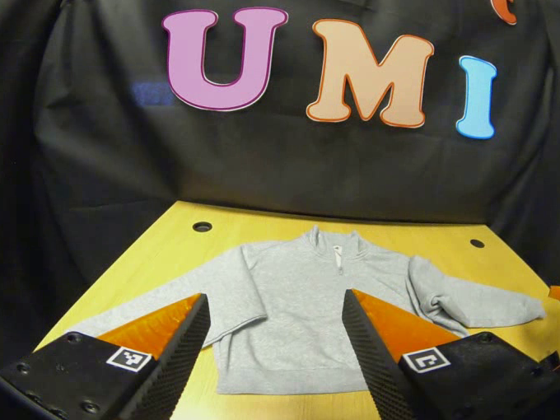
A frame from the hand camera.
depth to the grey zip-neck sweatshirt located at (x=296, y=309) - 442 millimeters
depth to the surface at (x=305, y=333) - 391 millimeters
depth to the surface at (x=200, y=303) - 135 millimeters
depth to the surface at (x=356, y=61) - 503 millimeters
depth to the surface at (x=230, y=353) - 342 millimeters
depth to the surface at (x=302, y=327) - 401 millimeters
